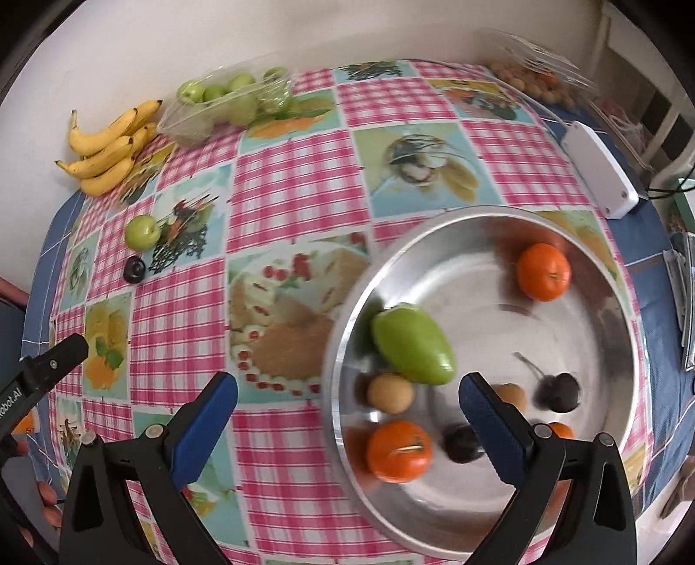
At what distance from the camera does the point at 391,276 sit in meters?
0.16

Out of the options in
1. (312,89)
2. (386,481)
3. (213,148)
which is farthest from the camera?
(312,89)

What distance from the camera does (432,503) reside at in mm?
129

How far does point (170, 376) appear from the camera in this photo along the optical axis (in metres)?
0.18

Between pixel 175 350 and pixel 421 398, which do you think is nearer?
pixel 421 398

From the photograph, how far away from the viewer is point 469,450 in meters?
0.12

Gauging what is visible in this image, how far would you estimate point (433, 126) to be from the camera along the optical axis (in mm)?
224

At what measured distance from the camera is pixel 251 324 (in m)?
0.19

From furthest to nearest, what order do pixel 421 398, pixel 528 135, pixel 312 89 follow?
pixel 312 89 → pixel 528 135 → pixel 421 398

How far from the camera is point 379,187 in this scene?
208 millimetres

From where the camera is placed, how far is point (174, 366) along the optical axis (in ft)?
0.60

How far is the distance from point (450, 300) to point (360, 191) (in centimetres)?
11.5

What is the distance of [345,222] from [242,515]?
24.3 cm

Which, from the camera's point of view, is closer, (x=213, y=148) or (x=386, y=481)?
(x=386, y=481)

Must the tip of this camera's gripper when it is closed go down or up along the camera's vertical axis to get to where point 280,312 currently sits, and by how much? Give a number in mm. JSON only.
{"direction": "up", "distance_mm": 27}

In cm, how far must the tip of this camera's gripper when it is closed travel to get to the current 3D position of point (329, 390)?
1.7

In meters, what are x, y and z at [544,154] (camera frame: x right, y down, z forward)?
(0.220, -0.160, 0.201)

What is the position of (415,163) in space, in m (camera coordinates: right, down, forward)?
(0.062, -0.121, 0.211)

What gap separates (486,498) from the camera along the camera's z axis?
12.5cm

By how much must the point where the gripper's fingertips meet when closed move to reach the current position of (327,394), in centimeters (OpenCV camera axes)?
(-1.1, 1.4, 0.5)

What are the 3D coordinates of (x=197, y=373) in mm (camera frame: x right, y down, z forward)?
(-116, 58, 180)

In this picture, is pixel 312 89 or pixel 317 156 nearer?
pixel 317 156

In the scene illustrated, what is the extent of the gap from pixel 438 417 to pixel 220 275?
0.636 feet

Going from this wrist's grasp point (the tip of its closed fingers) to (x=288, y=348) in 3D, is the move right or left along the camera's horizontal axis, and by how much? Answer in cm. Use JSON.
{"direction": "left", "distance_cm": 4.1}

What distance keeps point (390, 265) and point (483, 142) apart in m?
0.19

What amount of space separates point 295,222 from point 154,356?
0.569ft

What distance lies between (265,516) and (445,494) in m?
0.13
